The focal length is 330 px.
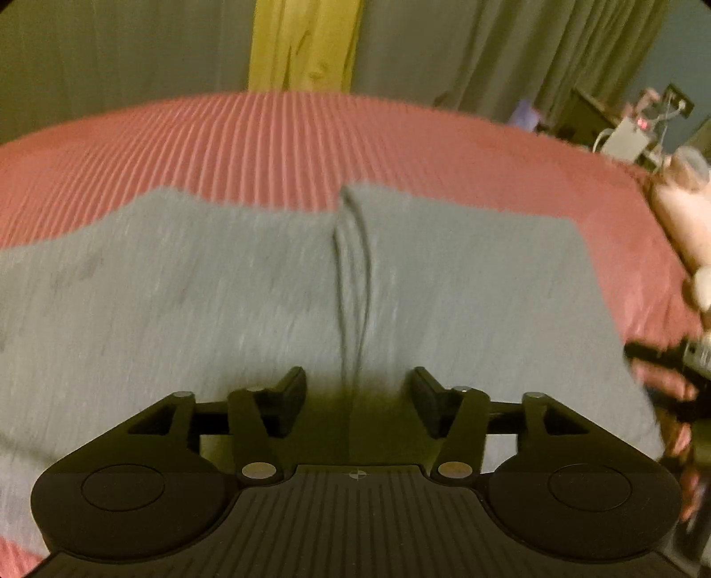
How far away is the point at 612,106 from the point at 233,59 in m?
1.64

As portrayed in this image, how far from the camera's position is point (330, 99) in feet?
1.38

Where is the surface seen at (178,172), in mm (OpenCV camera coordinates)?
(-181, -124, 286)

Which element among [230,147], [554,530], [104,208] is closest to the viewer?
[554,530]

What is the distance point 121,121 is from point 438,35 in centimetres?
89.6

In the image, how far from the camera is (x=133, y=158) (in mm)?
287

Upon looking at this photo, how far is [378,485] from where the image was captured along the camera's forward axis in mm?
58

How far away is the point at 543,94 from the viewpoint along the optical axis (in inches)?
39.48

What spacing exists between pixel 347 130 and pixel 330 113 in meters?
0.05

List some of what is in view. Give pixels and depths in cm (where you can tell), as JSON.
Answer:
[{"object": "raised ridge", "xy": [353, 266]}, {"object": "pink ribbed bedspread", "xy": [289, 133], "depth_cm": 35.0}, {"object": "yellow strip", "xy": [307, 45], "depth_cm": 73.6}]

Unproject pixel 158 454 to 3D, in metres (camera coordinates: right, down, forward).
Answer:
(-0.045, 0.036, 0.060)

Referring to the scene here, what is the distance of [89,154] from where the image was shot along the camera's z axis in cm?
28.2

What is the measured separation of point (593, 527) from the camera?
0.04 m

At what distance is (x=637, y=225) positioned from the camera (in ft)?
1.41

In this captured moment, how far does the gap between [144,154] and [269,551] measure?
1.283ft

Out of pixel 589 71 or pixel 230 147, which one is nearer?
pixel 230 147

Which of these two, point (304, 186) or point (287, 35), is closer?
point (304, 186)

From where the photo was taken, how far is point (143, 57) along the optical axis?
0.60 m
